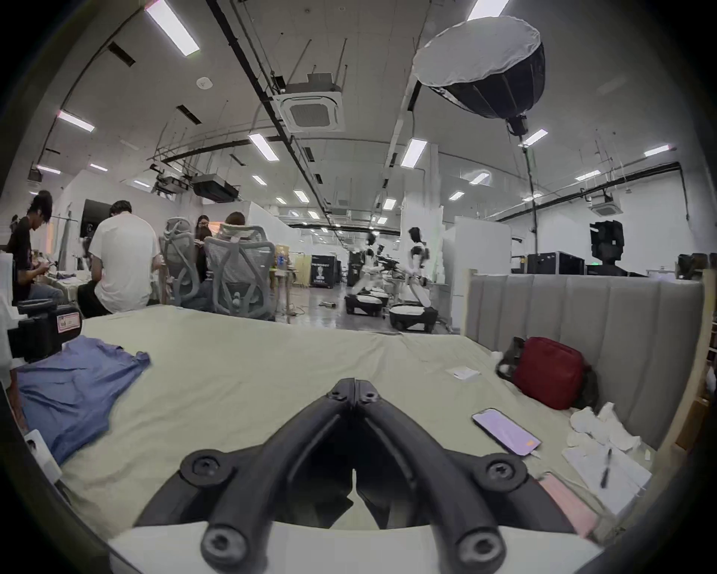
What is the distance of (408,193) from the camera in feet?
18.628

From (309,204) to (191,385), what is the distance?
7.985m

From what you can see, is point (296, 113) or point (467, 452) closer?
point (467, 452)

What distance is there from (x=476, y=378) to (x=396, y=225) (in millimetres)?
7216

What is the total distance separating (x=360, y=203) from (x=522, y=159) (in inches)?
230.83

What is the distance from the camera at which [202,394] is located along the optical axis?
1.175 ft

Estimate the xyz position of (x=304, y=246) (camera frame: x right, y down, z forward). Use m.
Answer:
(-1.955, -1.459, 7.359)

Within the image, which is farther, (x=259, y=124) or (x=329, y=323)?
(x=259, y=124)

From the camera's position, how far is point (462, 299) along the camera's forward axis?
9.710 ft

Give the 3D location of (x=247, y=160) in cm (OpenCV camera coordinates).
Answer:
(-374.4, -424.5, 569.9)

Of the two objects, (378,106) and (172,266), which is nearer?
(172,266)

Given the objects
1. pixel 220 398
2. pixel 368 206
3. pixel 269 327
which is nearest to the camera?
pixel 220 398

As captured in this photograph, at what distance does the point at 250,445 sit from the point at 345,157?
7307 millimetres

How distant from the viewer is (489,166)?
545.5cm

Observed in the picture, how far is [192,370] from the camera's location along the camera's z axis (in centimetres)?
43.7

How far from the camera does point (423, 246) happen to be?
2.953 m

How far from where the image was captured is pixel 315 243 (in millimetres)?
7417

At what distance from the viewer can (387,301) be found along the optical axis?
4.350m

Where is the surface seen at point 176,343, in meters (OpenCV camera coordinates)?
(-0.663, 0.205, 0.569)

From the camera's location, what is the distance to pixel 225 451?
0.228 meters

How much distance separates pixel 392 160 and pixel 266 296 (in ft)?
19.992

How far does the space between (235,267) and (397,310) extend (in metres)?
2.322

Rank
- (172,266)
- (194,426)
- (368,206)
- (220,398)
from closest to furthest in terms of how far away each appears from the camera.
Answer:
1. (194,426)
2. (220,398)
3. (172,266)
4. (368,206)
